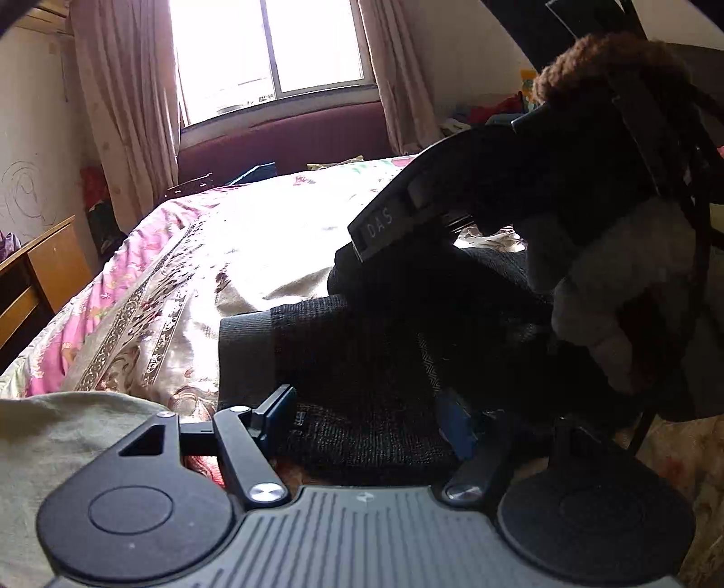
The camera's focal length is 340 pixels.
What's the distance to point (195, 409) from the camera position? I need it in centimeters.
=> 23.5
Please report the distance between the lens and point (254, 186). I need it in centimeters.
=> 112.0
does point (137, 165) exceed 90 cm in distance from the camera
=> Yes.
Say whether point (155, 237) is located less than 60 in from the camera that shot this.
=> Yes.
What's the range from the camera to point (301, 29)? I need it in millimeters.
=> 1842
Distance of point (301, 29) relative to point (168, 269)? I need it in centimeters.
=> 244.8
